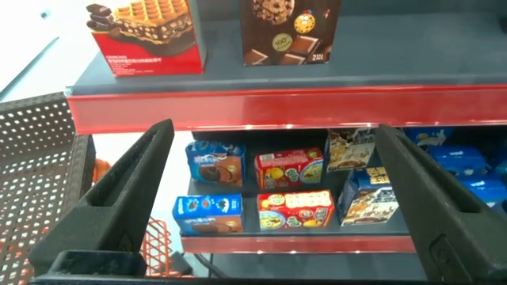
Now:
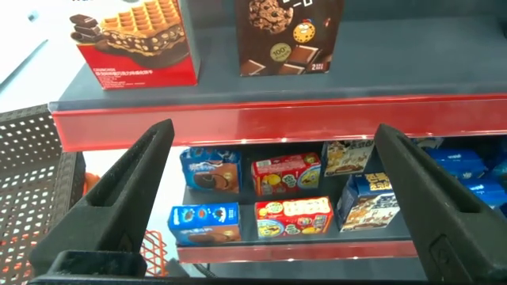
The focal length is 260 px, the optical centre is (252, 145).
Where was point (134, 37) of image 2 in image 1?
[144, 26]
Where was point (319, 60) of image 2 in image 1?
[319, 51]
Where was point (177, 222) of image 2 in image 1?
[181, 212]
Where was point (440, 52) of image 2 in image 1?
[438, 45]
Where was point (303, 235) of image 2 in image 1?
[305, 228]
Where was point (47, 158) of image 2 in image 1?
[60, 144]
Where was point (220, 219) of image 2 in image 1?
[223, 210]
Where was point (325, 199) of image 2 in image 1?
[327, 192]
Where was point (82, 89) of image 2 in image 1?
[96, 76]
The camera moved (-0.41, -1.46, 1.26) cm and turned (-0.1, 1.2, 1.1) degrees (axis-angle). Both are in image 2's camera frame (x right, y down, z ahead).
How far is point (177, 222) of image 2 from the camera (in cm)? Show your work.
In image 1: (181, 212)
Lens distortion: small
With the camera's turn undone = (181, 212) rotated by (0.1, -1.2, -1.1) degrees = (176, 213)
Parallax in y = 213 - 222 = -9 px, too small to triangulate
Depth by eye ≈ 50.1 cm
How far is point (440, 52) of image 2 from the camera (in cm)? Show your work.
In image 1: (438, 45)
Lens distortion: small
With the camera's turn undone = (438, 45) rotated by (0.1, -1.2, -1.1) degrees = (428, 42)
Parallax in x = 428 - 440 = -12 px
Pixels from centre = 428 - 252 = 176 px
Depth = (focal length * move right - pixels from centre * move ahead) / parallax = (260 * (-0.41) - 176 * 1.26) / (-12) = (-106.6 - 221.76) / (-12) = -328.36 / (-12) = 27.4 cm
